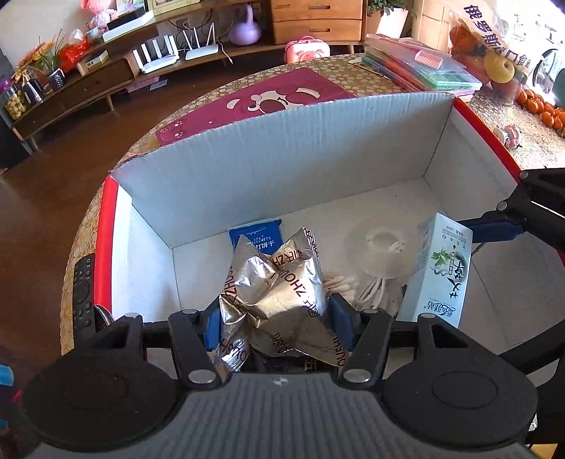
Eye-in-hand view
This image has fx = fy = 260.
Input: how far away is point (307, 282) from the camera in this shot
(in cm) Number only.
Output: 11.9
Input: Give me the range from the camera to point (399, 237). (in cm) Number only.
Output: 21.8
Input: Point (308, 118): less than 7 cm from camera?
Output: no
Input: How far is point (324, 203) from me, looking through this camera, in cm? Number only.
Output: 24.3
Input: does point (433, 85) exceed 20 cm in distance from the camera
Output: yes
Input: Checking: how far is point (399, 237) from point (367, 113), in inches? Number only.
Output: 4.4
